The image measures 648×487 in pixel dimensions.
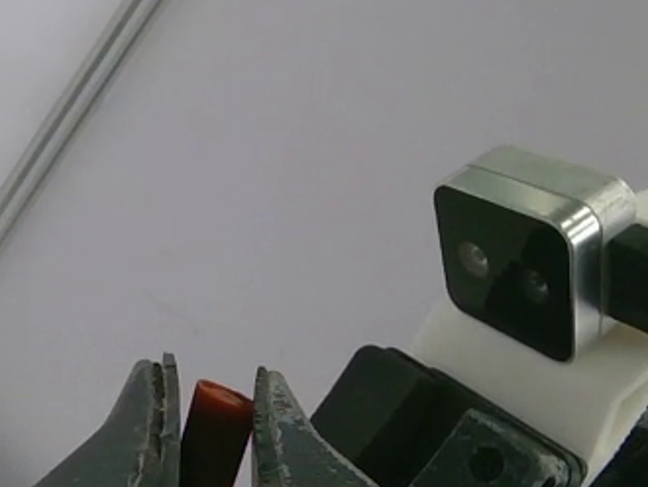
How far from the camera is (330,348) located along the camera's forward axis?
2.539ft

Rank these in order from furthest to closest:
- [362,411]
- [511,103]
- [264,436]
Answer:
1. [511,103]
2. [362,411]
3. [264,436]

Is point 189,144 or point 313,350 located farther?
point 189,144

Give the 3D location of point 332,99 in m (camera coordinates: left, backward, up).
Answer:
(-0.007, -0.798, 0.145)

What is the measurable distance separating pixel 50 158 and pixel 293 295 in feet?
1.091

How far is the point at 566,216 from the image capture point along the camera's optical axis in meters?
0.176

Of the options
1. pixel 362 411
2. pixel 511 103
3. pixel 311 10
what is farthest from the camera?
pixel 311 10

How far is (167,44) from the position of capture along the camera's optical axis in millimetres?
853

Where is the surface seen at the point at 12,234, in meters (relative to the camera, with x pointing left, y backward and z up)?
(0.369, -0.879, 0.012)

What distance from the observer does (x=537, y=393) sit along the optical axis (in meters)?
0.192

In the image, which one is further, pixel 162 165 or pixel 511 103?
pixel 162 165

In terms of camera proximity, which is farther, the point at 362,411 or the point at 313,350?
the point at 313,350

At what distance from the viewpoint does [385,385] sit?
186 millimetres

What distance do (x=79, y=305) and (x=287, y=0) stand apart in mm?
401

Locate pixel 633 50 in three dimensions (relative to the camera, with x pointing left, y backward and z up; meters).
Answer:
(-0.272, -0.735, 0.171)

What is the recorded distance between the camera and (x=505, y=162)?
188 millimetres

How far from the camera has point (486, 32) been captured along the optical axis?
0.768 meters

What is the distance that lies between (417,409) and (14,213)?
2.607ft

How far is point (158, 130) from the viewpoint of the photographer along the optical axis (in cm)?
84.4

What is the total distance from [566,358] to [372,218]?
58.8 centimetres

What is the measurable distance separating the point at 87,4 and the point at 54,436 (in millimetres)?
479

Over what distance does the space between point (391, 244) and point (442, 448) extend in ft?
1.970

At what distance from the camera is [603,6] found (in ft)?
2.444
